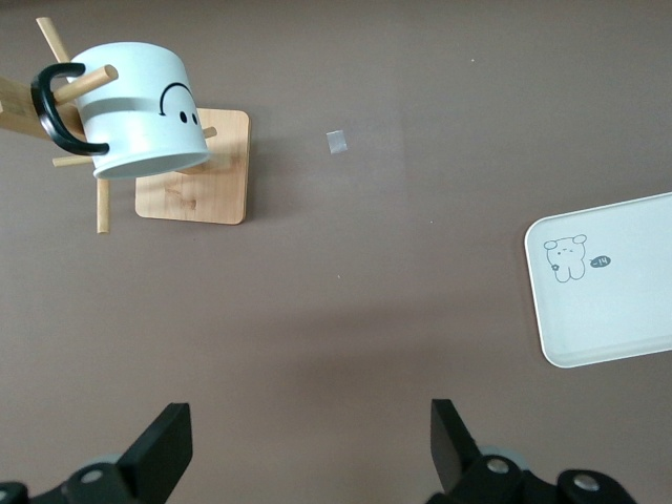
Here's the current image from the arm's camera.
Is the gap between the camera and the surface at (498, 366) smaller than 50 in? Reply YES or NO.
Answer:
YES
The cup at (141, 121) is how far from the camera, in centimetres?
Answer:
Around 30.4 cm
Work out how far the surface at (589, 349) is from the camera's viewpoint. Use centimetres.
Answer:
Around 57.5 cm
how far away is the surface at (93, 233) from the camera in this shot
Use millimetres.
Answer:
Around 608 mm
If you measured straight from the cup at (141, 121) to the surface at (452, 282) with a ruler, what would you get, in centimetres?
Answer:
Around 44.0 cm
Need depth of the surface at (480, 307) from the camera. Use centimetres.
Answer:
Around 58.4 cm
